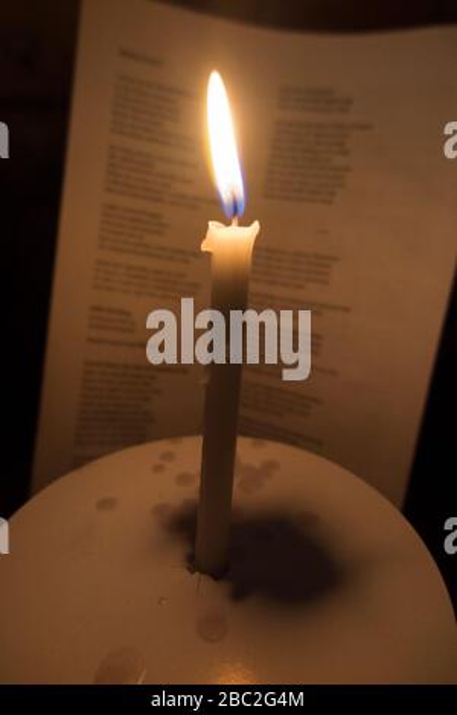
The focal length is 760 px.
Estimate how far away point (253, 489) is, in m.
0.263
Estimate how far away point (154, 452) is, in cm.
28.2
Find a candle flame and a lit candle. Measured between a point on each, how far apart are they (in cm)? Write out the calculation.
Candle flame: at (224, 148), depth ≈ 21.9 cm
Lit candle: at (223, 373), depth ≈ 21.4 cm
Difference in the image plane ≈ 6.5 cm
Depth difference = 21.9 - 21.4 = 0.5 cm
Straight-line distance = √(difference in the image plane² + depth difference²) = √(6.5² + 0.5²) = 6.5 cm
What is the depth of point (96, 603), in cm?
21.7
